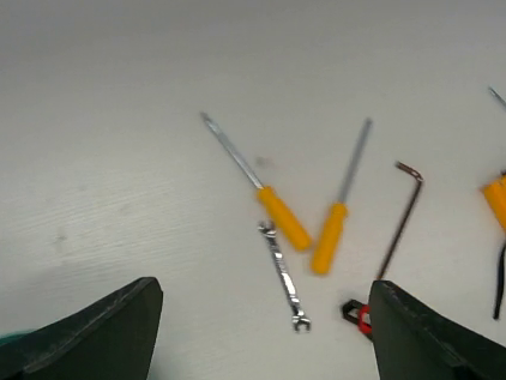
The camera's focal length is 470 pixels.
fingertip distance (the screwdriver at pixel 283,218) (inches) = 11
